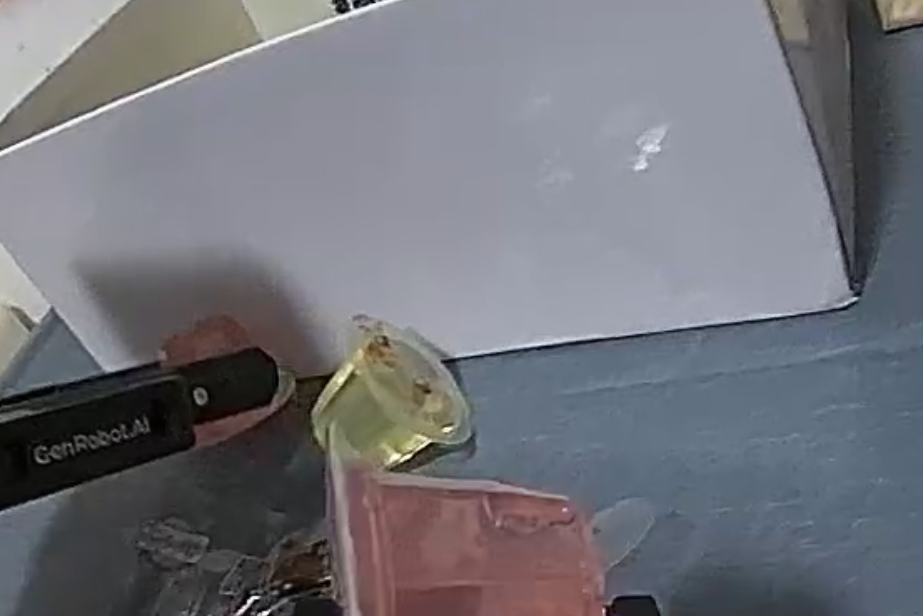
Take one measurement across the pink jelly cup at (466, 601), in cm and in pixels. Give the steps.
True size ≈ 2.8 cm
Opposite edges: (347, 614), (602, 588)
Size in pixels = √((602 − 347)² + (614 − 588)²) = 256 px
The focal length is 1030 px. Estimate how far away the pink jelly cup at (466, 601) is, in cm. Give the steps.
Distance from the camera = focal length × true size / size in pixels = 1030 × 2.8 / 256 = 11.3 cm
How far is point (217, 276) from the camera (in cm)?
33.0
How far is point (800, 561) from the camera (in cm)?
21.8
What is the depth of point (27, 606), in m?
0.331
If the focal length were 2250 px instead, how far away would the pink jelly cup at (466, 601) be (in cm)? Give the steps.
Distance from the camera = focal length × true size / size in pixels = 2250 × 2.8 / 256 = 24.6 cm
